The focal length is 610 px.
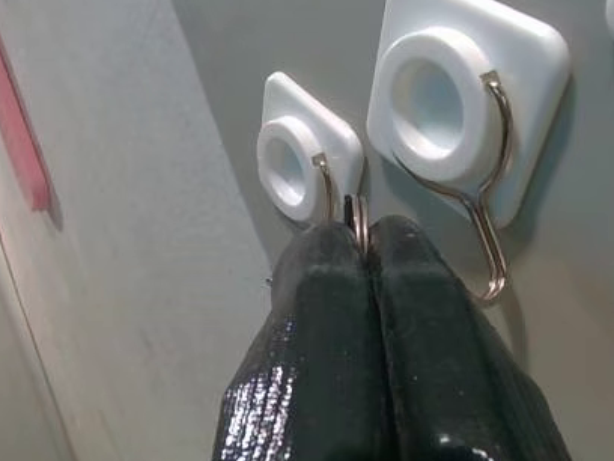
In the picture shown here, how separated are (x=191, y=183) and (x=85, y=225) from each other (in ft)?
0.844

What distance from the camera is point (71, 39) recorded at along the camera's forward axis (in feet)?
1.085

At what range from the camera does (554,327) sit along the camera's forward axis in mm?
107

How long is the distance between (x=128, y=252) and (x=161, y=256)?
0.067 metres

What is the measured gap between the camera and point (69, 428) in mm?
967

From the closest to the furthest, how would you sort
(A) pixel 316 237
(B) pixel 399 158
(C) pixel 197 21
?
(A) pixel 316 237
(B) pixel 399 158
(C) pixel 197 21

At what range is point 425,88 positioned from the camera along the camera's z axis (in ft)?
0.356

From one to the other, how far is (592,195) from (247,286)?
156mm

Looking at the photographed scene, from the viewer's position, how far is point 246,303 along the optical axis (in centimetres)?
23.8

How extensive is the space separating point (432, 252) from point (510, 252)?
3.0cm

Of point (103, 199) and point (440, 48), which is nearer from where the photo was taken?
point (440, 48)

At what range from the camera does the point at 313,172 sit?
146 mm

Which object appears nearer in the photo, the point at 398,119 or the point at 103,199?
the point at 398,119

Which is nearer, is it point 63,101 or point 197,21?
point 197,21

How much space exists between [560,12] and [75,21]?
0.285 meters

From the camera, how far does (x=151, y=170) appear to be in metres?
0.286

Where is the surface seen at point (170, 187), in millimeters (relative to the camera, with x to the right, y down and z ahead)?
(-60, -19, 268)

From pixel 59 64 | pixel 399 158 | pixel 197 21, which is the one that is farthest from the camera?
pixel 59 64

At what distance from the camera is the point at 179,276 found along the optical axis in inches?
11.68

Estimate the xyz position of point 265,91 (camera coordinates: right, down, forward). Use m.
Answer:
(-0.011, -0.037, 0.162)

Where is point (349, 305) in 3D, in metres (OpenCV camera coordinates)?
(0.005, 0.009, 0.071)

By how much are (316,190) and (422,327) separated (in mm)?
85

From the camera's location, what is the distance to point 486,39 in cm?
9.6
